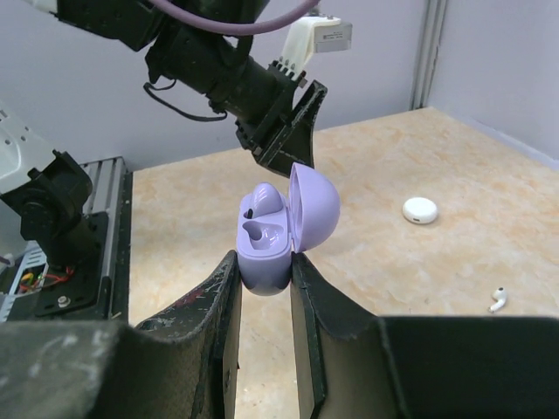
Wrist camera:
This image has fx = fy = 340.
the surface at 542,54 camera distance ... 57.2 cm
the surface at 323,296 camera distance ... 9.4 cm
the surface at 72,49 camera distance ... 60.2 cm
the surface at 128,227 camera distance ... 55.3 cm
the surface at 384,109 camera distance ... 86.8 cm
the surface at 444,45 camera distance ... 76.9 cm
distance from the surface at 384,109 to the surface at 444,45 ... 18.6 cm
